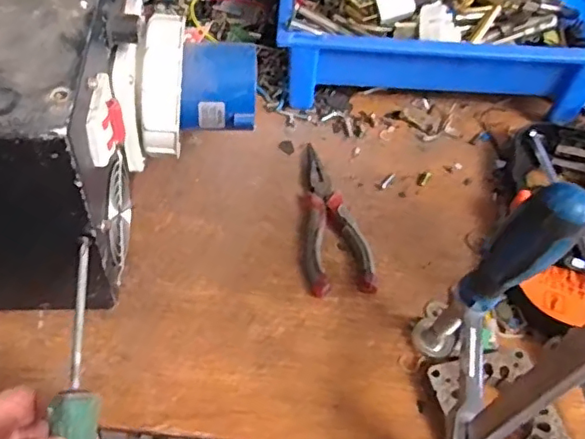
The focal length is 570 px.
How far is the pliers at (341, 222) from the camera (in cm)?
48.3
